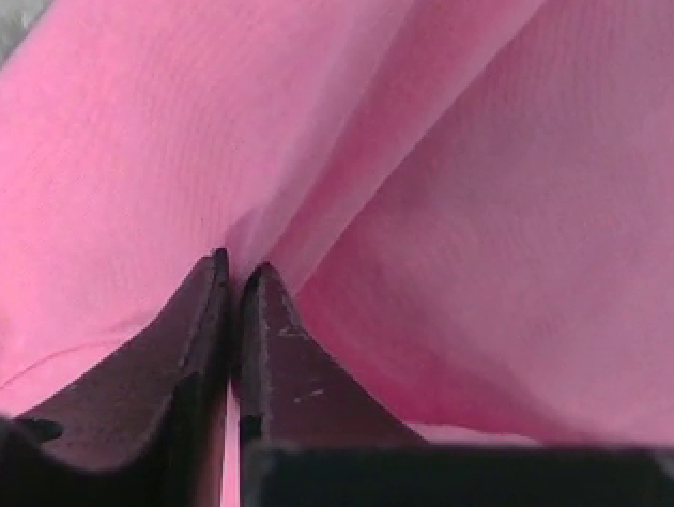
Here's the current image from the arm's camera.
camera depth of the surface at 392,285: 174 mm
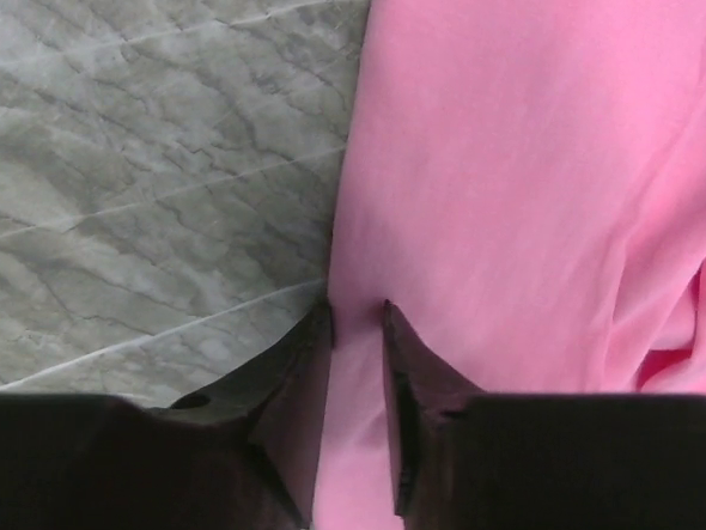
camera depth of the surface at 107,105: 104 mm
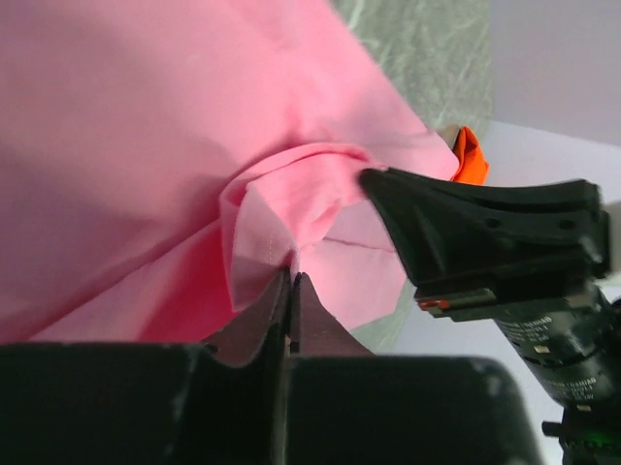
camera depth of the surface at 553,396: 247 mm
